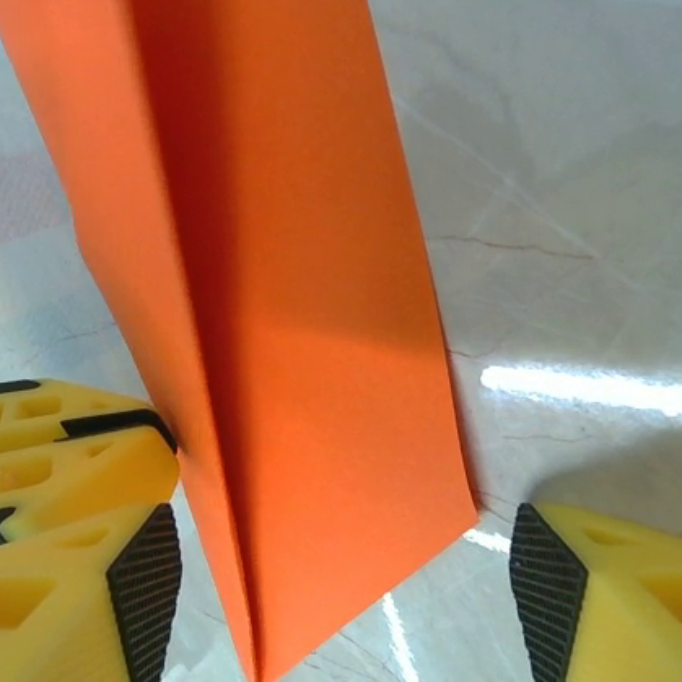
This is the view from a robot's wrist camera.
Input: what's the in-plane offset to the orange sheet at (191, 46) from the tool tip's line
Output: 2.3 centimetres to the left and 6.3 centimetres up to line up with the orange sheet.
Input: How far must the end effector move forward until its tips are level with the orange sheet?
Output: The orange sheet: 3.6 centimetres.
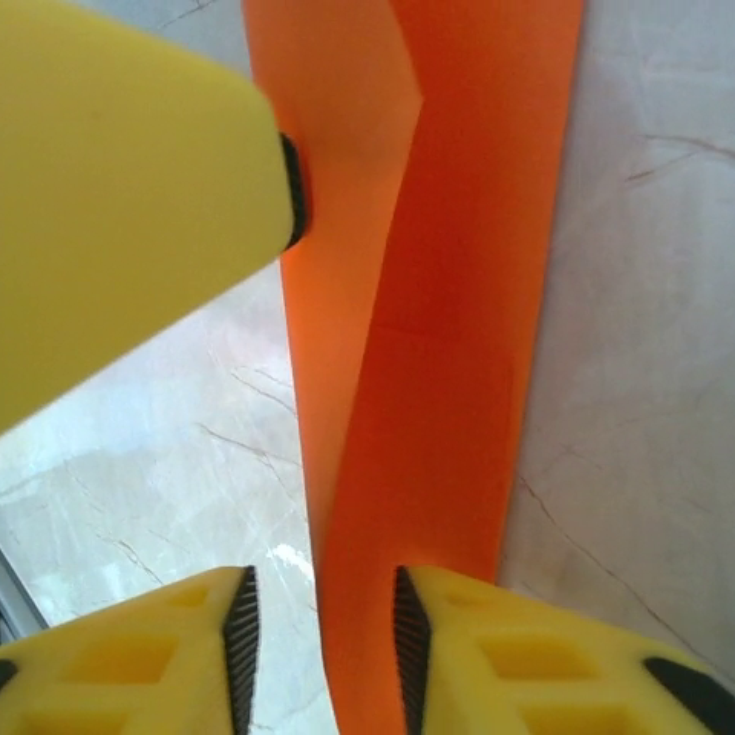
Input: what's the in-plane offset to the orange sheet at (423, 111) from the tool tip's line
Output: 1.5 centimetres to the right and 6.8 centimetres up to line up with the orange sheet.
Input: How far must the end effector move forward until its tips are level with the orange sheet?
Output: The orange sheet: 3.0 centimetres.
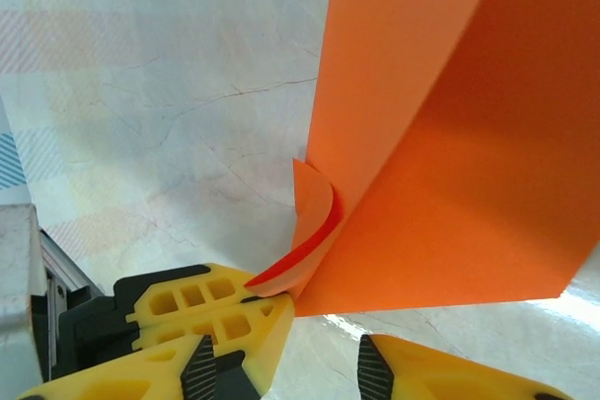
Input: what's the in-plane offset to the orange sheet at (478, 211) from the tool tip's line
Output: 5.5 centimetres to the right and 2.3 centimetres up to line up with the orange sheet at (478, 211).
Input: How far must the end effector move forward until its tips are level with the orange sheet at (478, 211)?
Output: The orange sheet at (478, 211): 3.0 centimetres.
